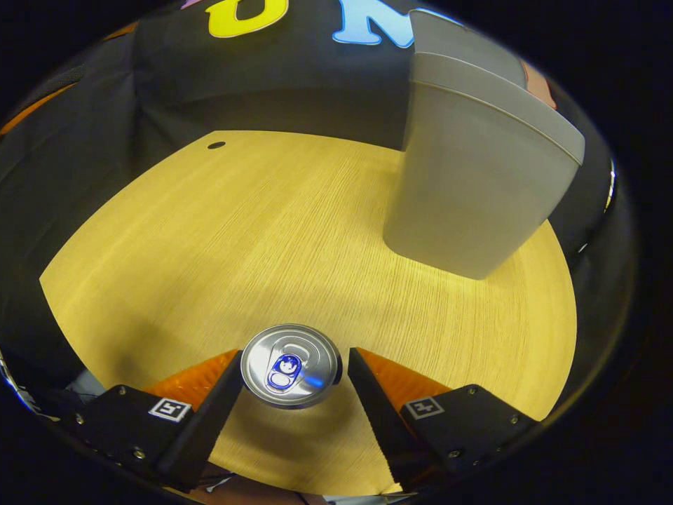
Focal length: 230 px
Question: Estimate the distance between the camera and the bin at (472, 175). (Unit: cm)
Answer: about 16.9 cm

Question: By how much does the camera's distance to the bench at (266, 238) exceed its distance to the spot at pixel (255, 306) (cm)?
Answer: about 6.3 cm

Question: camera to the spot at pixel (294, 321) distance pls
(Unit: cm)
Answer: about 22.1 cm

Question: Estimate the camera's range to the spot at pixel (228, 207). (Unit: cm)
Answer: about 32.5 cm

Question: How much distance separates the camera from the spot at pixel (397, 350) (cm)?
Answer: about 21.2 cm

Question: What's the depth of the spot at pixel (126, 346) in this frame (cm)?
Answer: about 15.8 cm

